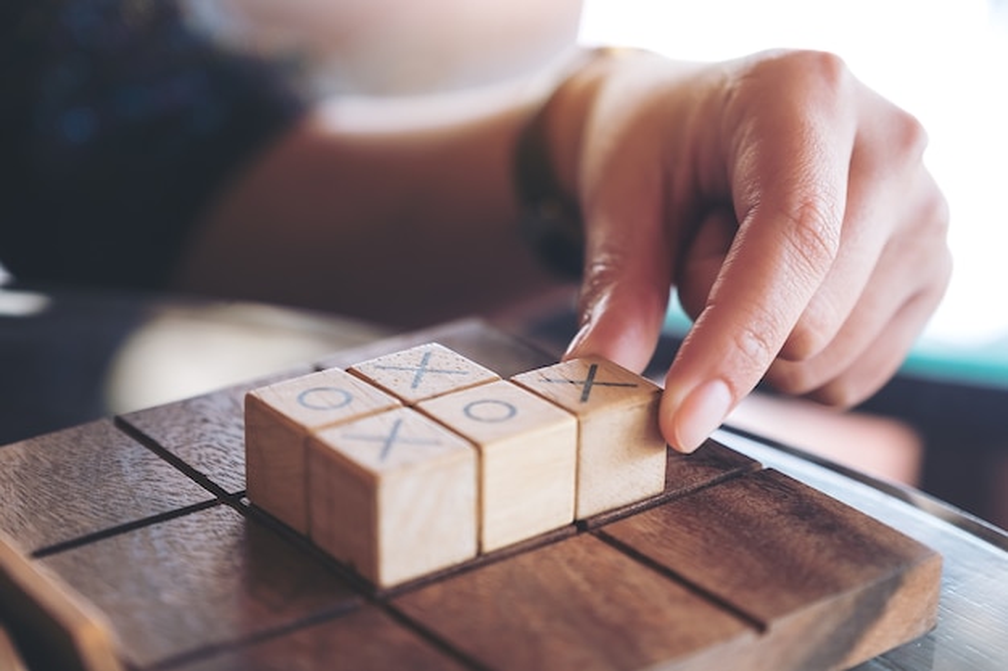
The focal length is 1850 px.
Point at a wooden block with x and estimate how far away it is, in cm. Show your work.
Pixel: (607, 430)
Edges: (575, 359), (638, 499)
Size in the image = sqrt((638 - 575)^2 + (499 - 359)^2) = 154 px
Real size ≈ 3.6 cm
Depth = focal length * real size / size in the image = 1850 * 3.6 / 154 = 43.2 cm
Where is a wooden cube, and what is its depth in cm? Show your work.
Pixel: (393, 496)
Edges: (309, 446), (475, 544)
Size in the image = sqrt((475 - 309)^2 + (544 - 446)^2) = 193 px
Real size ≈ 4.1 cm
Depth = focal length * real size / size in the image = 1850 * 4.1 / 193 = 39.3 cm
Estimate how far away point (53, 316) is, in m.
0.62
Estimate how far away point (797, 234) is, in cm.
46.5
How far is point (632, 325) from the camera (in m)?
0.49
